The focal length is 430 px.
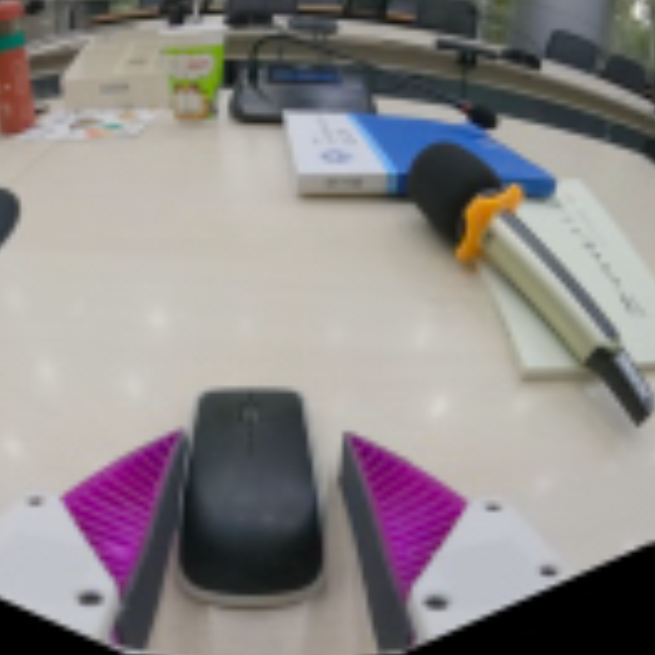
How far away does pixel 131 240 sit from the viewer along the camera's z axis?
32.1 cm

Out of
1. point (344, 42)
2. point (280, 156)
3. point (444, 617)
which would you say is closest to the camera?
point (444, 617)

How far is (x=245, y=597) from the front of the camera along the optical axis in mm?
143

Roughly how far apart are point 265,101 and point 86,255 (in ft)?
1.188

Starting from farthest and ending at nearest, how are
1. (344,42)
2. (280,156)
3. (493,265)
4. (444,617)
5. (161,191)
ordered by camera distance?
(344,42), (280,156), (161,191), (493,265), (444,617)

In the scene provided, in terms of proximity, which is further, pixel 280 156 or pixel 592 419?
pixel 280 156

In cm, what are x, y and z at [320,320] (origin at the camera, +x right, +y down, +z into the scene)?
(-0.5, -0.5, 27.9)

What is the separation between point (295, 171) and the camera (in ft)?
1.284

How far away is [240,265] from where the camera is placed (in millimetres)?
312

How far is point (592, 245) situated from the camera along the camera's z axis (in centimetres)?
37.4

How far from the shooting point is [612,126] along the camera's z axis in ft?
6.611

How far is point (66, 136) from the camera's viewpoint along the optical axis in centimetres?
48.1

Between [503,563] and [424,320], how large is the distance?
0.217 metres

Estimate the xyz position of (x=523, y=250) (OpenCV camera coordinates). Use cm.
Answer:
(14.0, -5.0, 28.1)

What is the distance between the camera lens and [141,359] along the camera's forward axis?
23.7 centimetres

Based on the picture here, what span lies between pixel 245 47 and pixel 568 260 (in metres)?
1.550

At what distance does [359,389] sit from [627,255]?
34.1cm

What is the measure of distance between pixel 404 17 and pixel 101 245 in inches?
140.01

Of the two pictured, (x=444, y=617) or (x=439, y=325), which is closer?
(x=444, y=617)

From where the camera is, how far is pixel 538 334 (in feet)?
0.909

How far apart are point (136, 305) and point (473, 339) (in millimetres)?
226

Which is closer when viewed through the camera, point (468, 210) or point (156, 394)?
point (156, 394)

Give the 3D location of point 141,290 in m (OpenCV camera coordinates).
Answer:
(-0.128, -0.024, 0.280)
